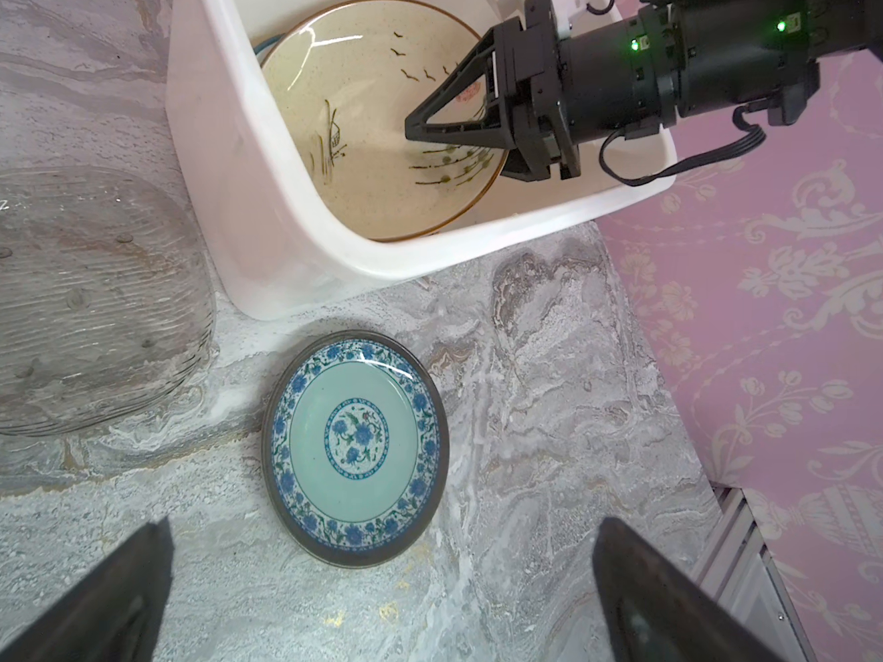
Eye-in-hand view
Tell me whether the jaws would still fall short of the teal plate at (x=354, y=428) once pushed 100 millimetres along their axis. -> Yes.
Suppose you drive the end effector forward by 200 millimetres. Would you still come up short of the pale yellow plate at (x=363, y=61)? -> Yes.
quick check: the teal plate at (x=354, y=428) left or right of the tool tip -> Left.
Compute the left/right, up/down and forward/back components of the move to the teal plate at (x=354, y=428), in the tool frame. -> 18 millimetres left, 154 millimetres down and 198 millimetres forward.
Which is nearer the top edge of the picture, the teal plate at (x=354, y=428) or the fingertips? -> The teal plate at (x=354, y=428).
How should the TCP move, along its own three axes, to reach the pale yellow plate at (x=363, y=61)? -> 10 millimetres left, 77 millimetres up and 308 millimetres forward.
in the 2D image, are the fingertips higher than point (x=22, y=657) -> Yes.
